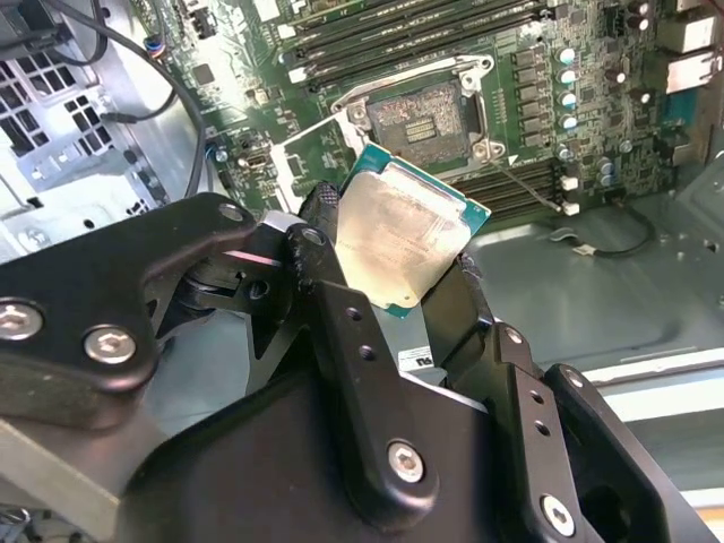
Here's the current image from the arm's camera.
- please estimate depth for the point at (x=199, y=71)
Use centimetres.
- 27.7 cm
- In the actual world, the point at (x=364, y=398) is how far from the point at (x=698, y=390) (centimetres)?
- 21.8 cm
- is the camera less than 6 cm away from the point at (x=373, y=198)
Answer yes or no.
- no
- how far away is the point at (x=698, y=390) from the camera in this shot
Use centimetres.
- 21.1 cm
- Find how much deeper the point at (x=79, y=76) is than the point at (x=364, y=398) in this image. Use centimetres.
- 22.3 cm
